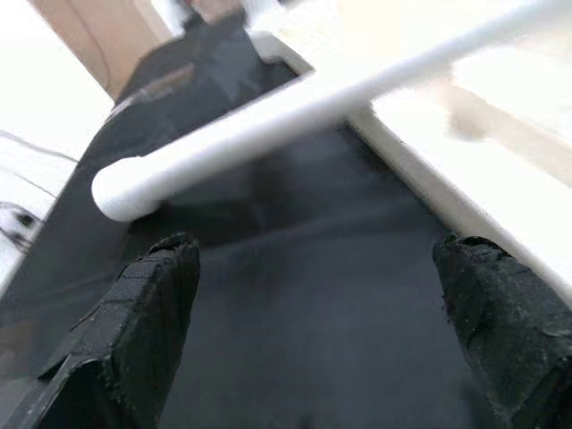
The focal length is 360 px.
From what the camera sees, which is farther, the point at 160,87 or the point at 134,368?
the point at 160,87

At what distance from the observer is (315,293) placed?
0.210 meters

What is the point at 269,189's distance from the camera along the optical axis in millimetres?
295

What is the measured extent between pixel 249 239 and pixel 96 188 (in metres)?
0.139

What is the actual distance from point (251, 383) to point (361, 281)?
8.0 cm

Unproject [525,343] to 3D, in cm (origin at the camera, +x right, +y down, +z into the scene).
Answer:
(4.4, 2.4, 6.6)

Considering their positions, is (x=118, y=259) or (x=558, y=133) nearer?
(x=558, y=133)

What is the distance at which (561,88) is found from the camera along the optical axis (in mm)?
203

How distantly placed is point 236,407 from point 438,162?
0.167 metres

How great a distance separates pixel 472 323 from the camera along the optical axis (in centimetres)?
8.4

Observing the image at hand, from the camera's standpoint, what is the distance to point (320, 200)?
10.31 inches

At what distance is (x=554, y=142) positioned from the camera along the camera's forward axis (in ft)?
0.595

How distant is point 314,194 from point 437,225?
0.093 meters

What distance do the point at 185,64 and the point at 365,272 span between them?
22.08 inches

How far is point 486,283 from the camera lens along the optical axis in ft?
0.258

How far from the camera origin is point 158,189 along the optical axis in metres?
0.287

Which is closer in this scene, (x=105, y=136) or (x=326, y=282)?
(x=326, y=282)

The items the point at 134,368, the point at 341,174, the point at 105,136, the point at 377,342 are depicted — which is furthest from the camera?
the point at 105,136

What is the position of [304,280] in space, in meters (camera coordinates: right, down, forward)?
(0.012, 0.042, 0.220)

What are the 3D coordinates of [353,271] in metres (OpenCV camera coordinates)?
(0.040, 0.035, 0.210)

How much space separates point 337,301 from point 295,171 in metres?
0.129

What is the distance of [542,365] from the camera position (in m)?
0.061

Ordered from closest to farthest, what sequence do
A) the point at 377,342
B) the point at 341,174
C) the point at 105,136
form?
the point at 377,342 < the point at 341,174 < the point at 105,136
